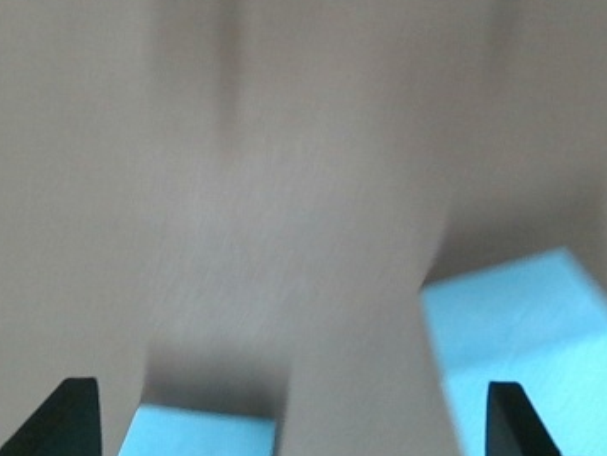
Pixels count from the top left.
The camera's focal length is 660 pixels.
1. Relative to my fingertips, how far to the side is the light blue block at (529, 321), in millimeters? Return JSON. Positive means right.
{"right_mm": 77}
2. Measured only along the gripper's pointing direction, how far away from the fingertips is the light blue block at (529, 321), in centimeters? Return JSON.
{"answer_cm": 6.2}
